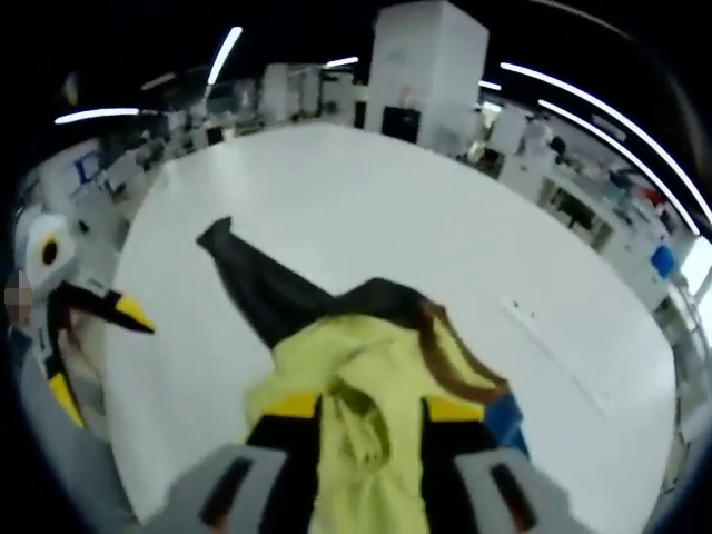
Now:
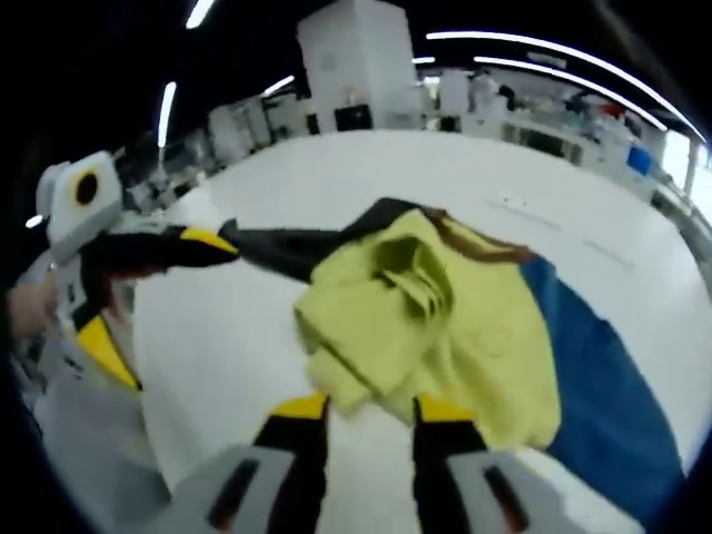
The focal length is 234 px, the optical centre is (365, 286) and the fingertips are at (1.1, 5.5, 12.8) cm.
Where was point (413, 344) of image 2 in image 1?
[340, 477]
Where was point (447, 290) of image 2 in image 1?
[386, 448]
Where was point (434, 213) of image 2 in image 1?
[428, 310]
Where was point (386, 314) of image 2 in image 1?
[326, 443]
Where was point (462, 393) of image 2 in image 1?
[366, 521]
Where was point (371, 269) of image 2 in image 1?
[329, 382]
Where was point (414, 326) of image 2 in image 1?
[348, 464]
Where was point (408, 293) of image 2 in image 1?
[350, 439]
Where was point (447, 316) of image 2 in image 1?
[380, 467]
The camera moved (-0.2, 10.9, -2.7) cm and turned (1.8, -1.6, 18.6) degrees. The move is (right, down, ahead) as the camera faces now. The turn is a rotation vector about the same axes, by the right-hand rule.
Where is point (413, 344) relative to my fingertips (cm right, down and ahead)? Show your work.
Same point in image 1: (340, 477)
Lens distortion: too large to triangulate
Estimated depth ≈ 16.0 cm
Right of the camera ≈ 3.4 cm
Down from the camera ≈ 4.1 cm
From the fingertips = (right, down, depth) − fingertips = (3.4, 4.1, 16.0) − (1.1, 5.5, 12.8) = (2.3, -1.4, 3.2) cm
Would the fingertips close on that exact spot? no
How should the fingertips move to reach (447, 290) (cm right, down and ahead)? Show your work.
Same point in image 1: (386, 448)
Lens distortion: too large to triangulate
Estimated depth ≈ 16.2 cm
Right of the camera ≈ 5.9 cm
Down from the camera ≈ 0.3 cm
From the fingertips = (right, down, depth) − fingertips = (5.9, 0.3, 16.2) − (1.1, 5.5, 12.8) = (4.8, -5.2, 3.4) cm
Would the fingertips close on that exact spot? no
